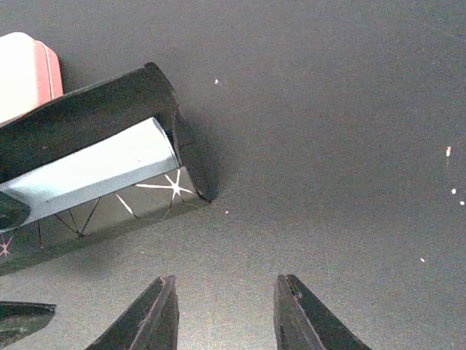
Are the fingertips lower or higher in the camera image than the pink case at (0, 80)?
lower
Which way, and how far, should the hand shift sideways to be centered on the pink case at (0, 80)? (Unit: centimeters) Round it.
15 to the left
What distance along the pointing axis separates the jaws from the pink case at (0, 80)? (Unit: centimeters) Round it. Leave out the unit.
15
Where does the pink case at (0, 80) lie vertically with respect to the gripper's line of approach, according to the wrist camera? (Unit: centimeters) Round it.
3 up
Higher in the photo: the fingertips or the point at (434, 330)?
the fingertips
